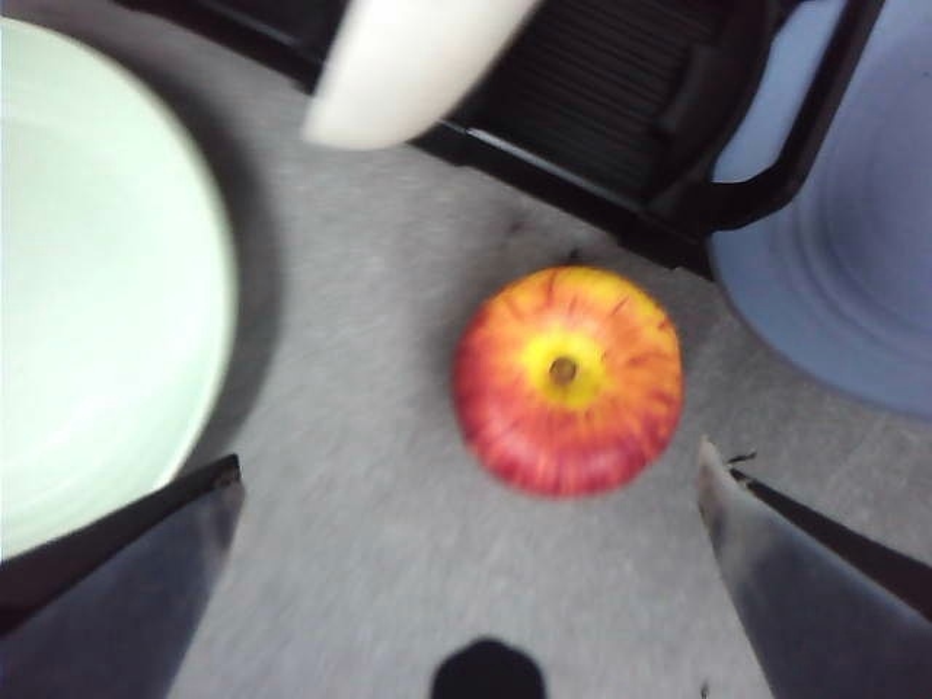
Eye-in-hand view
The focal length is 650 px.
the green plate at pixel <88, 277> sideways distance from gripper (m; count right as positive): -0.140
the apple at pixel <570, 380> forward offset from the jaw tips along the gripper's pointing direction (m): 0.054
the apple at pixel <570, 380> left/right of gripper: right
tool tip to the green plate at pixel <88, 277> along axis (m): 0.117
wrist frame vert delta from the gripper's centerline to the green plate at pixel <88, 277> (m; count up as positive): 0.010
